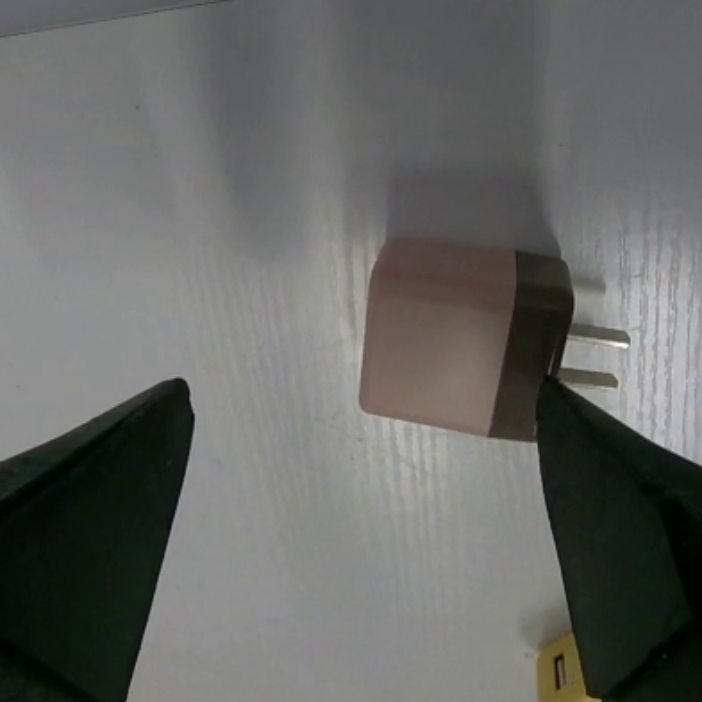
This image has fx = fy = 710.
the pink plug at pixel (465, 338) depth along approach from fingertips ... 13 millimeters
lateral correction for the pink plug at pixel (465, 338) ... right
